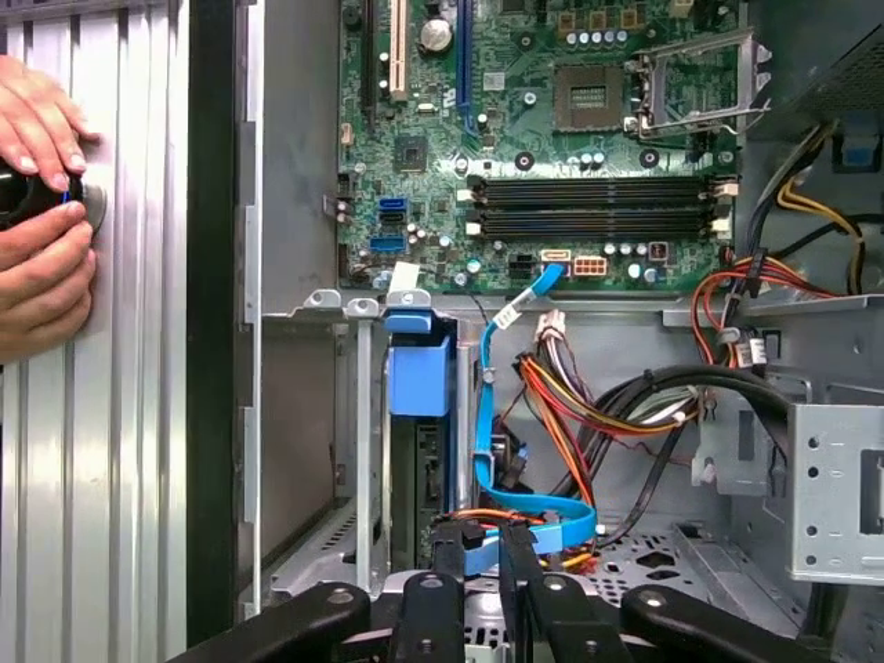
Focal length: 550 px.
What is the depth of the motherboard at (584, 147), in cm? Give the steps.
True span ≈ 25.0 cm
Opposite edges: (339, 147), (736, 147)
Span in pixels = 736 - 339 = 397 px
Distance = focal length × true span / span in pixels = 550 × 25.0 / 397 = 34.6 cm
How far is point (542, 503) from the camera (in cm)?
25.0
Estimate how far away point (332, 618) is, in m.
0.099
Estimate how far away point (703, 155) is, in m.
0.330
